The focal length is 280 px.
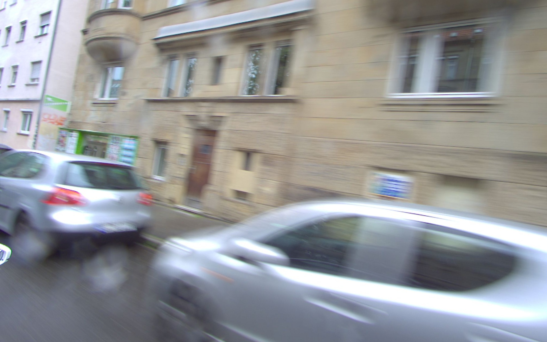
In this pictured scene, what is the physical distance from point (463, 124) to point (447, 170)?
0.88 m

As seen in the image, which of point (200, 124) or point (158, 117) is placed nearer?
point (200, 124)

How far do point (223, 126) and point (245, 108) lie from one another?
886 millimetres

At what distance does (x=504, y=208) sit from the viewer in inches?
189

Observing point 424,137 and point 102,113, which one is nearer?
point 424,137

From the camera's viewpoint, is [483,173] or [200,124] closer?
[483,173]

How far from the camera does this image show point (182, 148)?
29.3ft

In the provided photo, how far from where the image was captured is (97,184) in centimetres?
411

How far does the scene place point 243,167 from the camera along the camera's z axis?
7.74 m

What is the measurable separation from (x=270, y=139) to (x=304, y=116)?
101 centimetres

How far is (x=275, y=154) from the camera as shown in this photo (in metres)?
7.06

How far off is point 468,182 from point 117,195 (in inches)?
240

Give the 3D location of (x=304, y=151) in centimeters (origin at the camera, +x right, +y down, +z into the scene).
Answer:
(71, -64, 679)

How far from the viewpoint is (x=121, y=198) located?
4.29m

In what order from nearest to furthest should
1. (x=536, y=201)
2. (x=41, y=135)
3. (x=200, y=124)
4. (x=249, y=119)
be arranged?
1. (x=536, y=201)
2. (x=249, y=119)
3. (x=200, y=124)
4. (x=41, y=135)

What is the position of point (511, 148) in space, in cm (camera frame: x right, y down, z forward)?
(409, -50, 486)

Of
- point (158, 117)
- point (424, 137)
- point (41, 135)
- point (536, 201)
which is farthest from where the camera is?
point (41, 135)

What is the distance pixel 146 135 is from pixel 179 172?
213 cm

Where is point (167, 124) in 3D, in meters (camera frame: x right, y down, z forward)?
(-3.52, -1.71, 9.26)

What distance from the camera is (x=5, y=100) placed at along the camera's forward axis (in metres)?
17.4

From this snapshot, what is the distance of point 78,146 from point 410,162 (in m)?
13.1

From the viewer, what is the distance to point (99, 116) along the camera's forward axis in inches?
466

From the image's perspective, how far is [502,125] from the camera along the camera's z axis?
4956 mm
